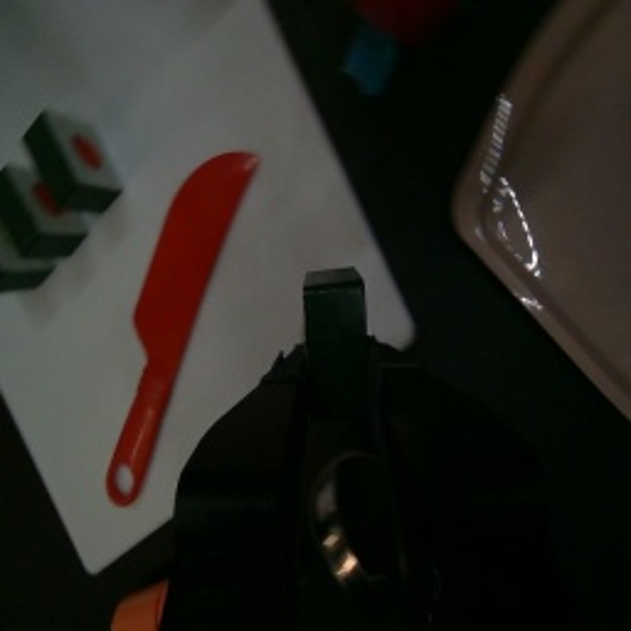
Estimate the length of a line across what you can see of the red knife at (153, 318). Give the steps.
Actual size ≈ 4.0 cm
Edge pixels: (134, 311), (190, 331)
Apparent size = √((190 − 134)² + (331 − 311)²) = 59 px
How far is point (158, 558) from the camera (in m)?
0.264
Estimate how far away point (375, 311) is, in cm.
22.0
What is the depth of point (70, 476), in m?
0.271
